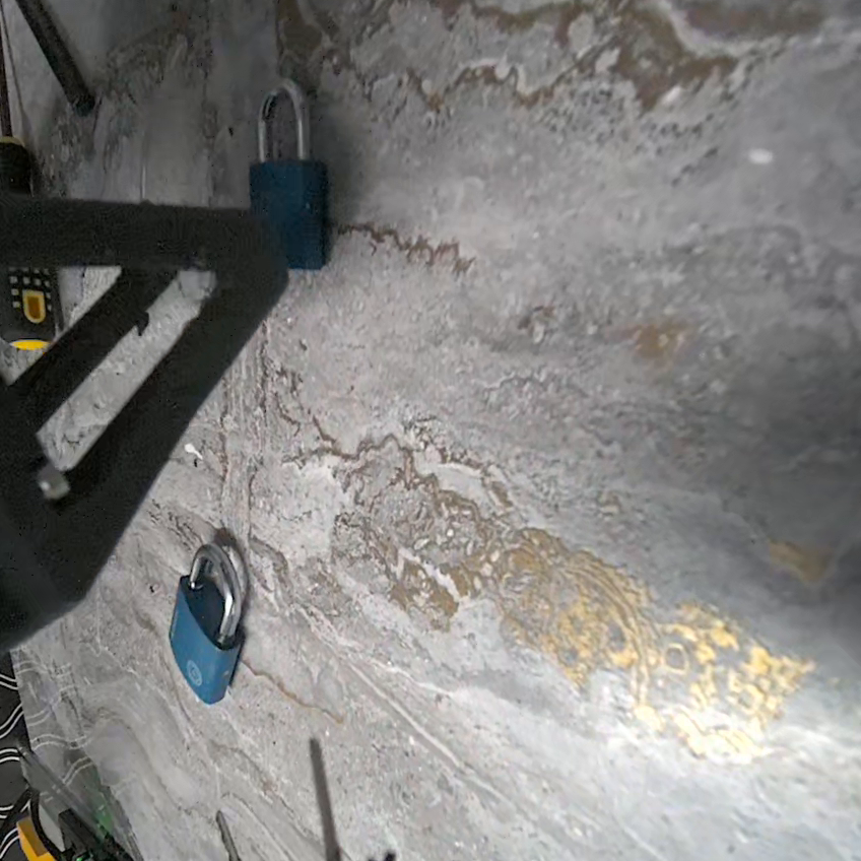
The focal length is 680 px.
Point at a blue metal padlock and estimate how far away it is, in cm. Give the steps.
Location: (292, 181)
Edge pixels: (285, 79), (291, 267)
Apparent size = √((291 - 285)² + (267 - 79)²) = 188 px
True size ≈ 4.6 cm
Depth = focal length × true size / apparent size = 680 × 4.6 / 188 = 16.6 cm
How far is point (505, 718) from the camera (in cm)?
16.0
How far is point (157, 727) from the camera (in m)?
0.366
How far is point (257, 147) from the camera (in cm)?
19.4
